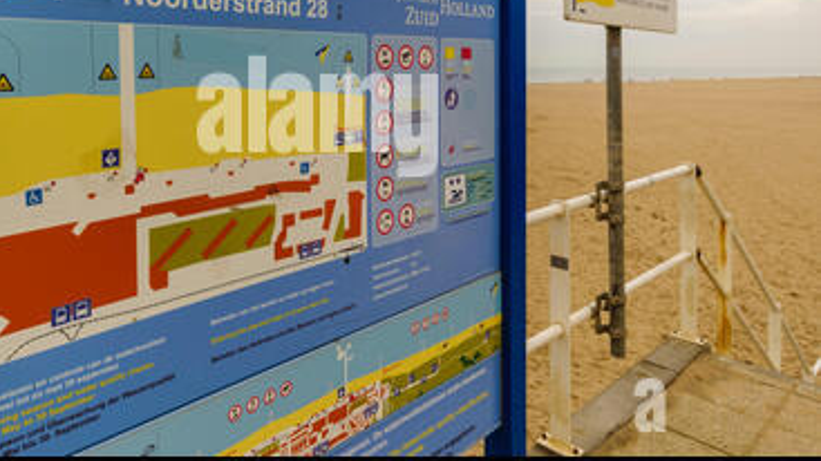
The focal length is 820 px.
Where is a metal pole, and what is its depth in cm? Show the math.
Pixel: (616, 195)
Edges: (611, 25), (618, 356)
Size in the image = sqrt((618 - 611)**2 + (356 - 25)**2) = 331 px
Actual size ~ 152.1 cm
Depth = focal length * actual size / size in the image = 820 * 152.1 / 331 = 376.8 cm
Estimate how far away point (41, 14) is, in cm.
164.5
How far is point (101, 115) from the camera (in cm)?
172.7
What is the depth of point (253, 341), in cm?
204.6
